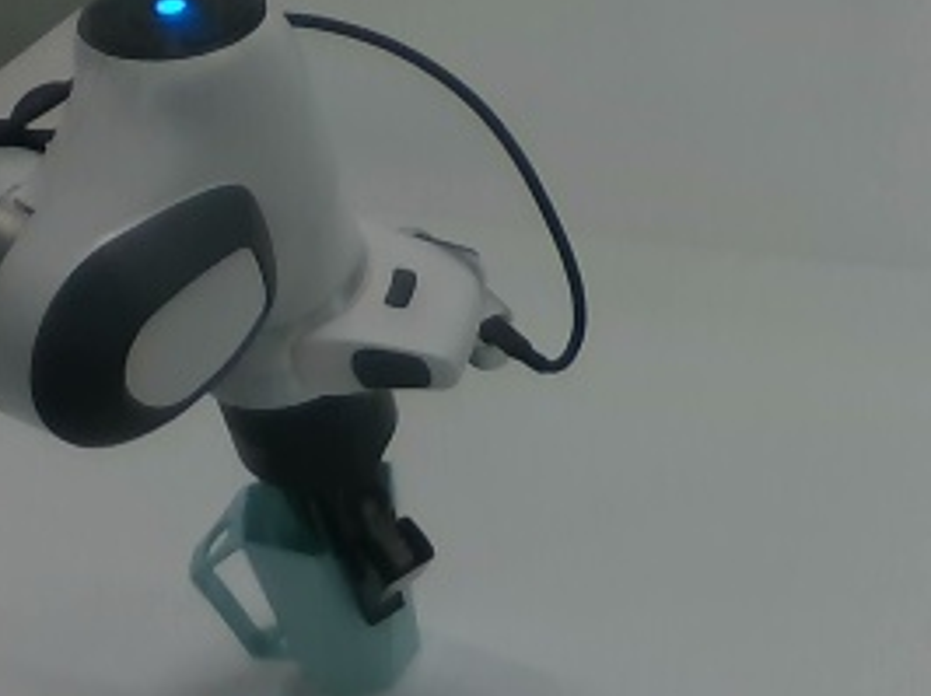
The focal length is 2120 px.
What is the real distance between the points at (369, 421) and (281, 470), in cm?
4.3
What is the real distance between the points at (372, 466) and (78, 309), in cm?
21.7
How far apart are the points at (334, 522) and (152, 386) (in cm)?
20.9
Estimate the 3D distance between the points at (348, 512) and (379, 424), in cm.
4.3
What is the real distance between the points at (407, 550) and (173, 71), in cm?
26.7
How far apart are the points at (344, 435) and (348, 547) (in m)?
0.088
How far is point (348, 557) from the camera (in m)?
0.976
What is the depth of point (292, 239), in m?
0.820
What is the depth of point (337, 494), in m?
0.928
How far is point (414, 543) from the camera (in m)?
0.932
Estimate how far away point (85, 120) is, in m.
0.759
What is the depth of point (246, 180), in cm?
78.6
